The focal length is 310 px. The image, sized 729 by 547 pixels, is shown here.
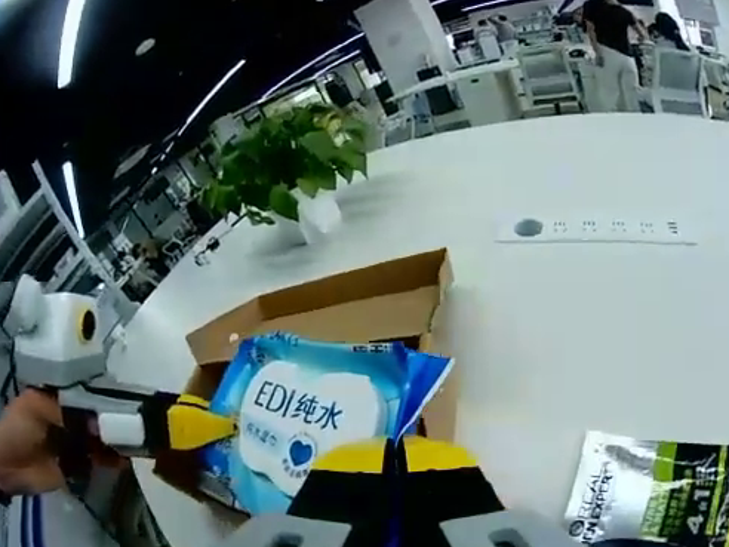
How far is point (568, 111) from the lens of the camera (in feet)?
6.750

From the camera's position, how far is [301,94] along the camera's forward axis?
205.24 inches

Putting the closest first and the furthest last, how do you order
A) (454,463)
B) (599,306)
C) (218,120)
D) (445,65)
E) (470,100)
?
(454,463), (599,306), (470,100), (445,65), (218,120)

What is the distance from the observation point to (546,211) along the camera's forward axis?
15.36 inches

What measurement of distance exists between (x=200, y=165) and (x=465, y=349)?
253.25 inches

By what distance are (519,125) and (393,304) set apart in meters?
0.697

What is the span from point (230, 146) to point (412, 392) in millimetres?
582

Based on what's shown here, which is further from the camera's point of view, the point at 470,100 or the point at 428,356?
the point at 470,100

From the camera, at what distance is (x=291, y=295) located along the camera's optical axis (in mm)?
437

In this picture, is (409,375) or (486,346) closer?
(409,375)

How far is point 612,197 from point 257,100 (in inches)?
250.40

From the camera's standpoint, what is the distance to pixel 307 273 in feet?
1.883

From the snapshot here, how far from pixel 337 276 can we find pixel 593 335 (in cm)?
30.5

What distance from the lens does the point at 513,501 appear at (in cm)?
15.9

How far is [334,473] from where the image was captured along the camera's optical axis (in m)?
0.077

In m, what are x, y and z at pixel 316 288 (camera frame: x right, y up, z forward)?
(-0.065, -0.019, 0.418)

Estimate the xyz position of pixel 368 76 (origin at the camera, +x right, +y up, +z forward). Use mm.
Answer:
(-17, 3575, 4838)

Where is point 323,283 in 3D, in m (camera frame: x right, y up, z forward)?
(-0.054, -0.013, 0.411)

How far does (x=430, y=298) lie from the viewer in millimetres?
320

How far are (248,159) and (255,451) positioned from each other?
496 mm

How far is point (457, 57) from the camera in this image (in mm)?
4159

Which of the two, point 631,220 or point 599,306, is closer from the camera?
point 599,306

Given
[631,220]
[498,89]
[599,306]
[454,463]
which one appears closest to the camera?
[454,463]
